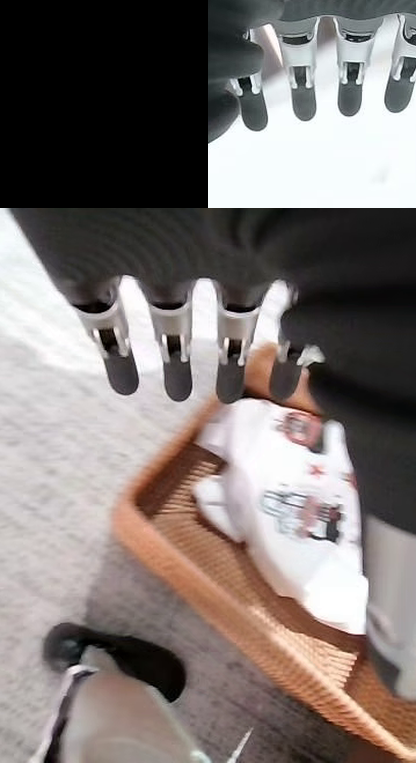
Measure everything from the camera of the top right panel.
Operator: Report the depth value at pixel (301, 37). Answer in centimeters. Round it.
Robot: 15 centimeters
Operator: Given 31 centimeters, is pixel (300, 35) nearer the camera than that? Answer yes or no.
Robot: yes
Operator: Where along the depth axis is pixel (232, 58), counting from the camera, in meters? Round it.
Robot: 0.07 meters
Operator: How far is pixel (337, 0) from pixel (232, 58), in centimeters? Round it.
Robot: 5 centimeters
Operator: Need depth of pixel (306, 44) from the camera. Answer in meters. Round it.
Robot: 0.15 meters
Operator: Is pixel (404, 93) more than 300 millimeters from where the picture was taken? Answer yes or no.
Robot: no
